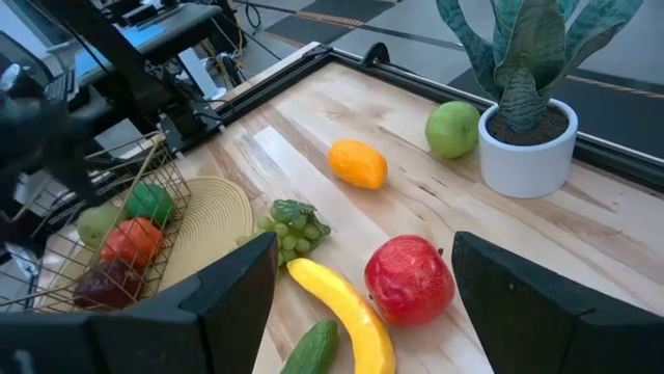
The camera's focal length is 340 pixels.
Setting something down next to the green apple @ (452, 133) but not between the green cucumber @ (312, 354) and the green apple @ (452, 133), which side of the green apple @ (452, 133) should it go, right or left?
Right.
First claim: the green apple @ (452, 133) is closer to the camera than the red apple @ (409, 281). Second claim: the red apple @ (409, 281) is closer to the camera than the green apple @ (452, 133). Which should be rejected, the second claim or the first claim?
The first claim.
If you index the photo as a matrix with rows counted from the top, does the green cucumber sit in a later row than the orange-yellow fruit @ (358, 164)?
Yes.
When shrinking the frame from the left edge only, which survives the crop longest, the green cucumber or the green apple @ (452, 133)?
The green apple.
Does moving the basket @ (95, 274) to the image centre require decreasing its x-coordinate?
No.
